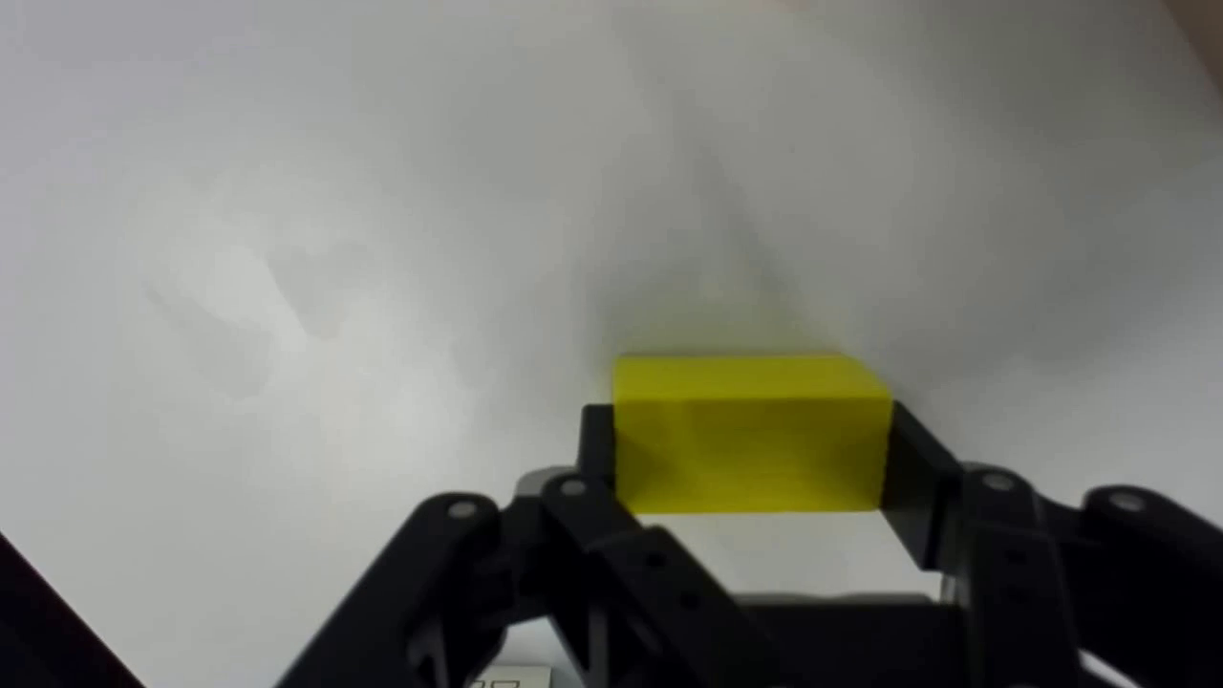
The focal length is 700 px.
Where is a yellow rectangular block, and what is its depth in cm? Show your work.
Location: (749, 433)
Opposite edges: (617, 435), (888, 432)
Size in pixels = √((888 - 617)² + (435 - 432)²) = 271 px
True size ≈ 5.8 cm
Depth = focal length · true size / size in pixels = 700 · 5.8 / 271 = 15.0 cm
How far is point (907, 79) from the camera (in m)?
0.16
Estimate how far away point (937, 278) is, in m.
0.17
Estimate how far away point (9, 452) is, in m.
0.18
